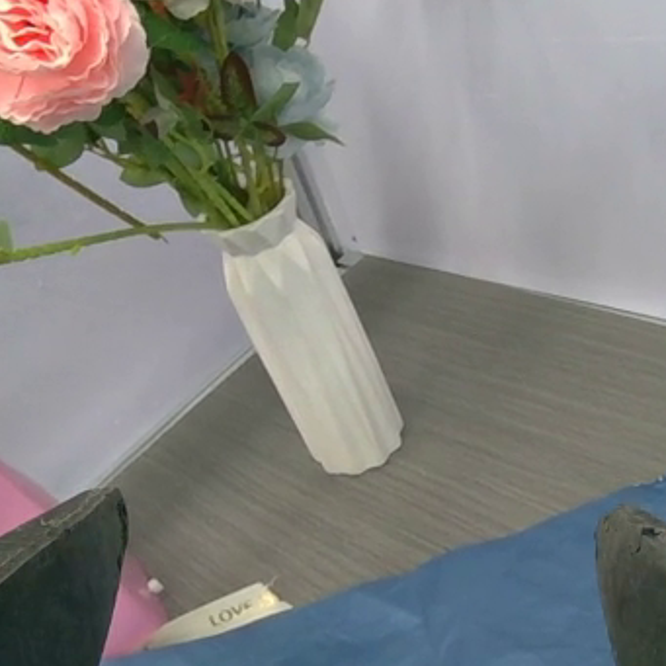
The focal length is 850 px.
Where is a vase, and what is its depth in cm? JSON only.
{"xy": [290, 297], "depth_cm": 59.2}
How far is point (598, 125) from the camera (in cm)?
65.5
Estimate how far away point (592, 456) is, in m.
0.639
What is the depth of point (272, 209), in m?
0.572
